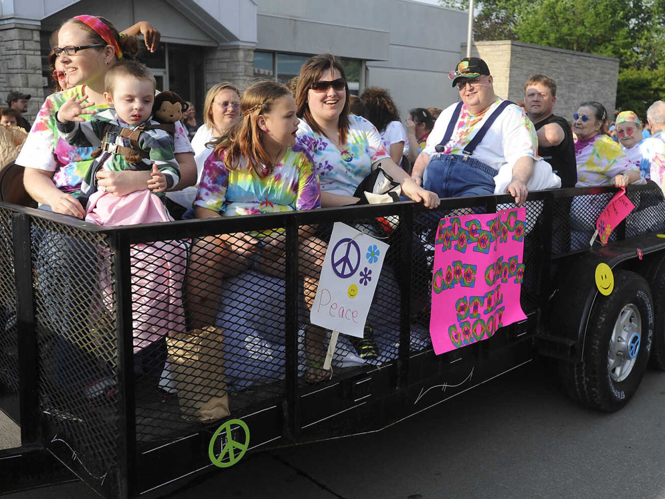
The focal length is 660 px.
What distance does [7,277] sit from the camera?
8.29 ft

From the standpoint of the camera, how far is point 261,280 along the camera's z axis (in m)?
2.40

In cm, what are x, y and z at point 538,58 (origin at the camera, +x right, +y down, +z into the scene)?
(830, -771, 2623)

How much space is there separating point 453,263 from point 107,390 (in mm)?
1623

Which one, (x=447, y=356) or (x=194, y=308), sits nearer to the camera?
(x=194, y=308)

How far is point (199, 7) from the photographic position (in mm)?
13275

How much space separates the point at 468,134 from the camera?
161 inches

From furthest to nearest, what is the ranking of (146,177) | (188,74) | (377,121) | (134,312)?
1. (188,74)
2. (377,121)
3. (146,177)
4. (134,312)

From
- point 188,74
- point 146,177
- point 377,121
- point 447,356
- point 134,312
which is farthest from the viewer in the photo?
point 188,74

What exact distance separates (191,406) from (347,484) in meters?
1.32

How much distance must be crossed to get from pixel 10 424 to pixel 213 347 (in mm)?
2293

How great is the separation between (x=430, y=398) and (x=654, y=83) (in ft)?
116

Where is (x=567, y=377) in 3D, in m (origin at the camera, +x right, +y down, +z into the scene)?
(1.40, 0.76, 3.87)

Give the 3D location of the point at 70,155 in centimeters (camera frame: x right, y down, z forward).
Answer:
(-111, -40, 281)

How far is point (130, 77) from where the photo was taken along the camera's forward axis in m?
2.63

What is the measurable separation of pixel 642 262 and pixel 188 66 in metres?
12.3

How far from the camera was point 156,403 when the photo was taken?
2.32m

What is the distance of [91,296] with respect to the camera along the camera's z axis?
7.00ft

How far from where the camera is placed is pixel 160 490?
10.7 ft

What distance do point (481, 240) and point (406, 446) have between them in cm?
131

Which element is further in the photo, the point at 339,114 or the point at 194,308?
the point at 339,114

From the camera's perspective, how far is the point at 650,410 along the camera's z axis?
4073 millimetres

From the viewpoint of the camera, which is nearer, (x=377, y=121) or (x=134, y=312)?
(x=134, y=312)
